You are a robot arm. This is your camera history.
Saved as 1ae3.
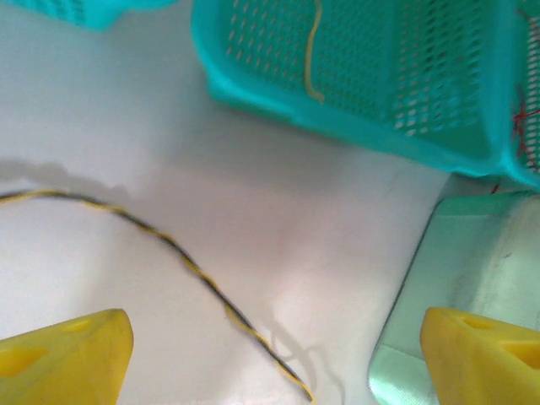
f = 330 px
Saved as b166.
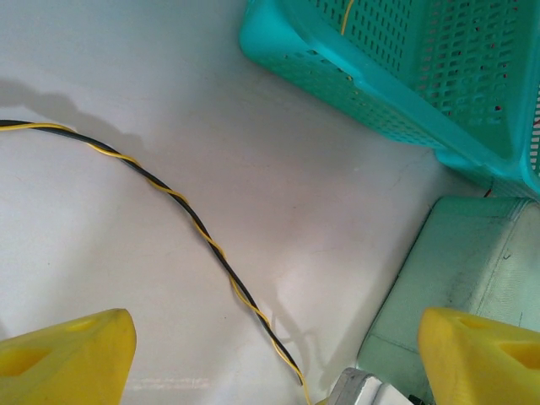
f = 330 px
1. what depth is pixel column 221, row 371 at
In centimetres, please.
24.1 cm
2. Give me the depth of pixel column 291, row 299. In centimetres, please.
27.6 cm
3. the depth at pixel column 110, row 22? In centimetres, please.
19.3 cm
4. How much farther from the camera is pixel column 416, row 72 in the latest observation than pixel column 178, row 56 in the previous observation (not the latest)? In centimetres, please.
8.7 cm
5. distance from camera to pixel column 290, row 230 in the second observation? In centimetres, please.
27.3 cm
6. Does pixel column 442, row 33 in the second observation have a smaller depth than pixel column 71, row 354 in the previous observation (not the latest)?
no
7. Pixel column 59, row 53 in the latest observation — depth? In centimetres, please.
18.0 cm
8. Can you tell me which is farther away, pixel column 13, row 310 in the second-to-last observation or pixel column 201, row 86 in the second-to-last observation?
pixel column 201, row 86 in the second-to-last observation
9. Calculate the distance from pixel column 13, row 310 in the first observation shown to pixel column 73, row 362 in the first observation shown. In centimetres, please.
17.6 cm
